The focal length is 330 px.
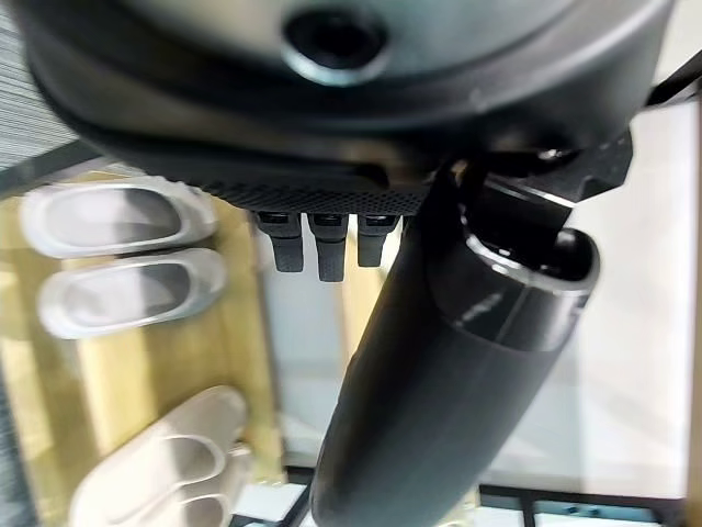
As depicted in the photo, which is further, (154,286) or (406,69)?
(154,286)

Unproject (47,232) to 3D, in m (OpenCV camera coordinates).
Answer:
(-0.338, -0.048, 0.350)

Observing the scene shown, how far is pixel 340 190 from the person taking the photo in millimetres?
69

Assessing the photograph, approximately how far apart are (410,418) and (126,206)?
47.7 cm

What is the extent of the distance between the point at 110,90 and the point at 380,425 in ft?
0.240

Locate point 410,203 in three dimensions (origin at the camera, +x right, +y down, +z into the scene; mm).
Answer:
(11, -17, 78)

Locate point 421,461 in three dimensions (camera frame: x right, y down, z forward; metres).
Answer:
(0.012, 0.039, 0.070)

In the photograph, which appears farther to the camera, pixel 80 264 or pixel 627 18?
pixel 80 264

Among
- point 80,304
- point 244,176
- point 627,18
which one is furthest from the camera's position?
point 80,304

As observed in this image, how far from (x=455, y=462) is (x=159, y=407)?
1.668 ft

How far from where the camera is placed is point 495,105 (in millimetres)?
46

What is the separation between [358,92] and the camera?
0.046 meters

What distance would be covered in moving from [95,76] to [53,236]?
1.413 ft

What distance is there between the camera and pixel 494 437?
0.220 feet

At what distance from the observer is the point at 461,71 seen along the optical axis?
4.4 cm

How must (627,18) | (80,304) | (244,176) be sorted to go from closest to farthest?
(627,18) < (244,176) < (80,304)

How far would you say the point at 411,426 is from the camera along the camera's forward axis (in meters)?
0.067

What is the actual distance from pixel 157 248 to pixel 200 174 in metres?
0.455

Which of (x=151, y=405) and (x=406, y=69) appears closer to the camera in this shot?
(x=406, y=69)

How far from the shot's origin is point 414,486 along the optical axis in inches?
2.93

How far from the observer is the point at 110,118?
49mm

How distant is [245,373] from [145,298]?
0.208 m

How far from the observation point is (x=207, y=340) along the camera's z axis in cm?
54.0
